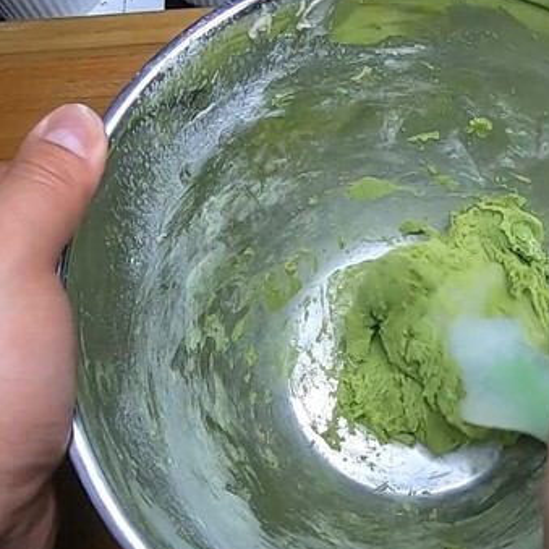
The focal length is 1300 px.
Determine whether the green matcha dough near column 423, row 314 is located at a distance greater than 20 centimetres from the camera.
yep

How much distance separates the camera from the silicone spatula near column 506, row 376, in cm? Answer in a sentence.
The silicone spatula near column 506, row 376 sits 39.2 centimetres from the camera.

How far from the camera would you say pixel column 478, row 491 is, in cm? Answer in a sentence.
The estimated depth of pixel column 478, row 491 from the camera is 41.6 centimetres.

If you measured straight from the silicone spatula near column 506, row 376 to the green matcha dough near column 423, row 314 with a ruler, what would you get, in cm? Answer in a sentence.
Measured point to point, the silicone spatula near column 506, row 376 and the green matcha dough near column 423, row 314 are 3.9 centimetres apart.

How far does pixel column 219, row 353 lie from the point of view of this shot, in cm? Tell me briefly.
Pixel column 219, row 353 sits 41.1 centimetres from the camera.

How far back from the lens is pixel column 417, row 41, in cm? Answer in a sentence.
The z-distance from the camera to pixel column 417, row 41 is 37.8 centimetres.

i need the depth for pixel column 373, row 480
Measure in cm. Answer in a sentence.
The distance from the camera to pixel column 373, row 480 is 42.2 centimetres.

how far away is pixel column 478, row 491 from pixel column 373, row 480
Measure in cm. Answer in a sentence.
Taking depth into account, pixel column 373, row 480 and pixel column 478, row 491 are 3.4 centimetres apart.

